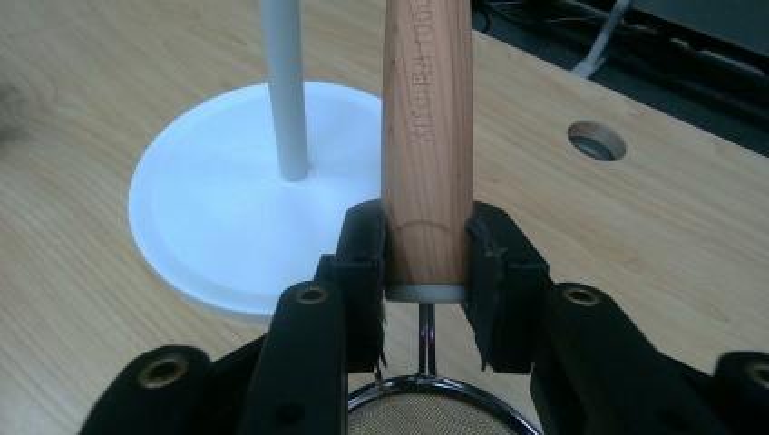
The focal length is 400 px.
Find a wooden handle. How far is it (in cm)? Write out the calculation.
Position in the image: (428, 58)
Opposite edges: (383, 143), (470, 143)
Apparent span = 470 − 383 = 87 px
Physical span ≈ 2.2 cm
Depth = focal length × physical span / apparent span = 400 × 2.2 / 87 = 10.1 cm
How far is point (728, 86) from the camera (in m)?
1.470
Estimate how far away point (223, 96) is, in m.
0.313
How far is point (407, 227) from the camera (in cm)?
9.5
